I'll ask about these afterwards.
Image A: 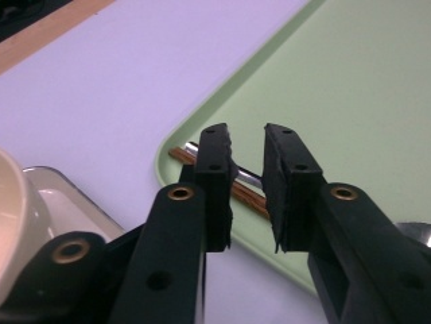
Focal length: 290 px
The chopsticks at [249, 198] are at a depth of 186 millimetres.
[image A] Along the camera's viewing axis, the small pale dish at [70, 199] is 206 millimetres out.
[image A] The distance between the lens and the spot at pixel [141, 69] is 286 millimetres.
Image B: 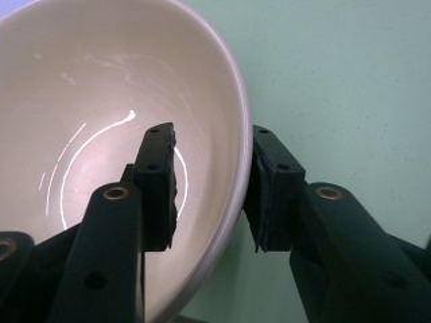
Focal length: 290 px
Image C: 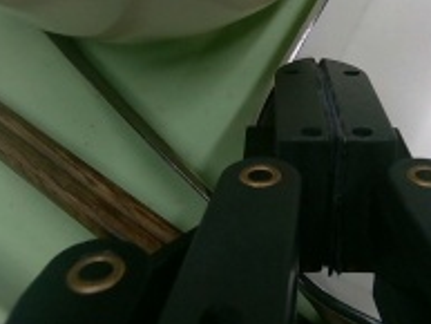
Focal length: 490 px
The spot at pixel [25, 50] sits 127 millimetres from the camera.
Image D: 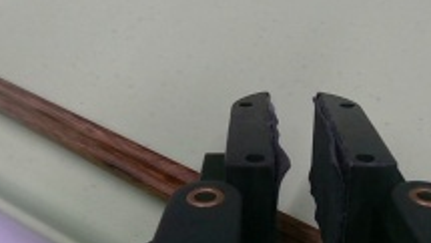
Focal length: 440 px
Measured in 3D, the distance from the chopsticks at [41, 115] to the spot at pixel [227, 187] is 86 millimetres.
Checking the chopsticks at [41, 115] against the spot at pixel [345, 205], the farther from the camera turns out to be the chopsticks at [41, 115].
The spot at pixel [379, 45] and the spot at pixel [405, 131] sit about 35 millimetres from each other.
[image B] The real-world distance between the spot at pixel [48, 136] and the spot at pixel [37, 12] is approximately 58 millimetres.
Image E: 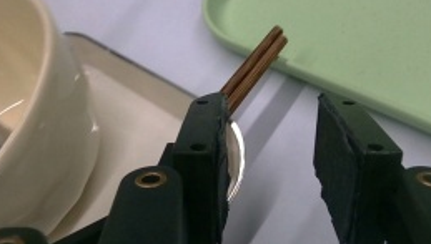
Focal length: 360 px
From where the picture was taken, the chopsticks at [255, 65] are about 159 millimetres away.
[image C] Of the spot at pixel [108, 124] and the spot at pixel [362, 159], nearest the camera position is the spot at pixel [362, 159].
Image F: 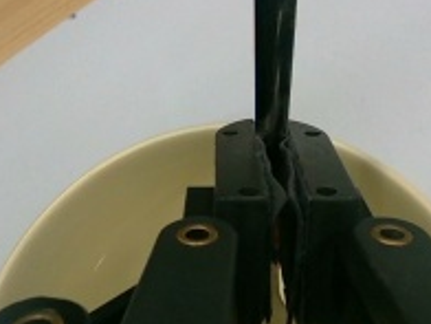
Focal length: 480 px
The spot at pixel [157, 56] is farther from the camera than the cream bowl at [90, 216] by 99 millimetres.
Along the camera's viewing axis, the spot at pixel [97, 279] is 144 millimetres out.
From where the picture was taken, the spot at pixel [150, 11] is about 247 millimetres away.
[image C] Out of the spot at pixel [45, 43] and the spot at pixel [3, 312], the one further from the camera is the spot at pixel [45, 43].
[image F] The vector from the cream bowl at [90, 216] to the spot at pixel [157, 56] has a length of 119 millimetres.
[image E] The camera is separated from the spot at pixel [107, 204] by 165 millimetres.
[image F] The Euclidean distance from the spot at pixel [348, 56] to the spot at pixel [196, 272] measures 171 millimetres.
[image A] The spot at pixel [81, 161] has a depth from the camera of 228 millimetres.
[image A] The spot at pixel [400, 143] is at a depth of 202 millimetres.
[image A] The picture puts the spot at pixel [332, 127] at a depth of 217 millimetres.
